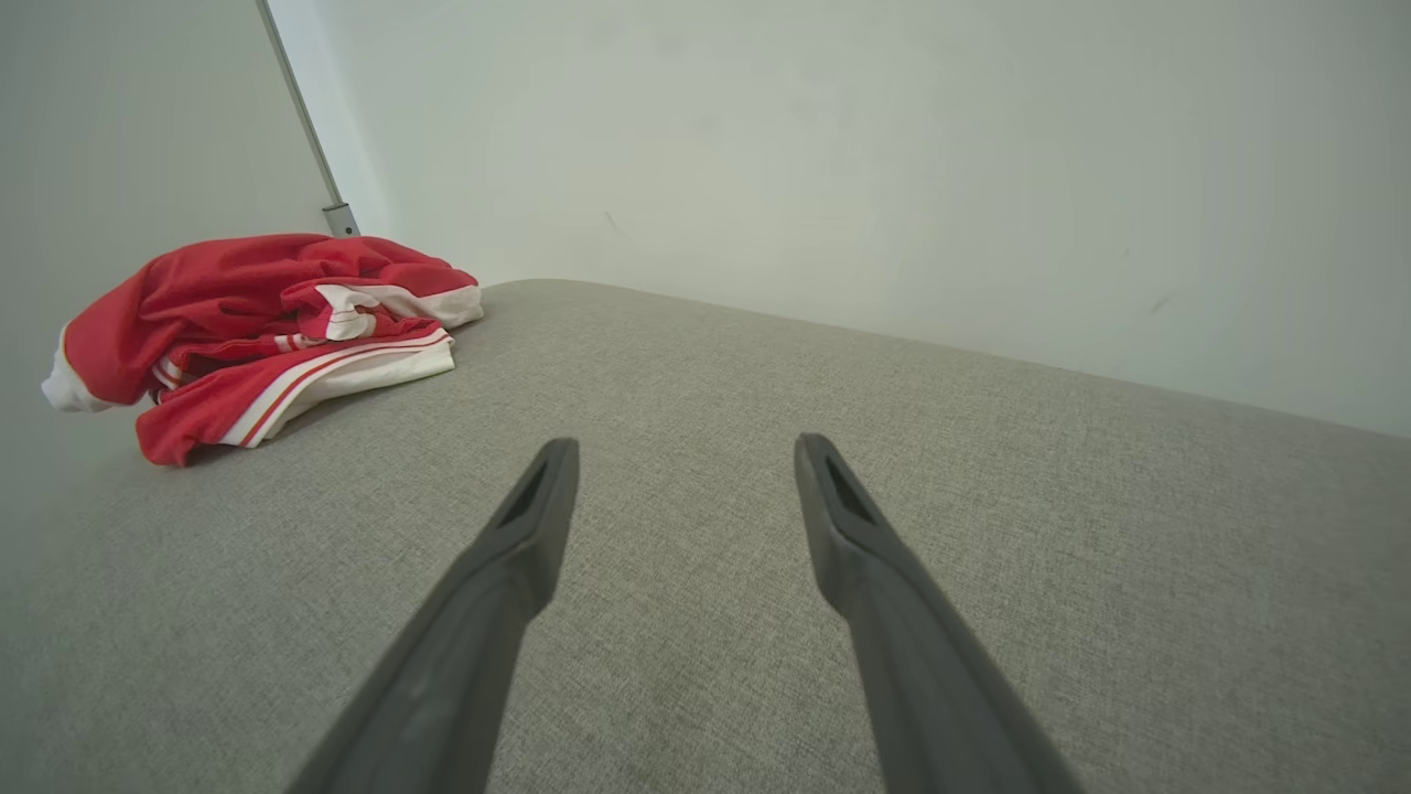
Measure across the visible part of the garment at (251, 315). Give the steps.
Physical size ≈ 11.9 cm
Edge pixels: (222, 240), (292, 419)
Size in pixels = sqrt((292 - 222)^2 + (419 - 240)^2) = 192 px
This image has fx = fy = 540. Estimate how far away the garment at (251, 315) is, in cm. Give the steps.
Depth = focal length * physical size / size in pixels = 540 * 11.9 / 192 = 33.5 cm
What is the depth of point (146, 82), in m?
0.704
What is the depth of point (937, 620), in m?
0.069
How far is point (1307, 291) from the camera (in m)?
0.347
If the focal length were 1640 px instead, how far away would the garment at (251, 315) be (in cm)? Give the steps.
Depth = focal length * physical size / size in pixels = 1640 * 11.9 / 192 = 101.6 cm
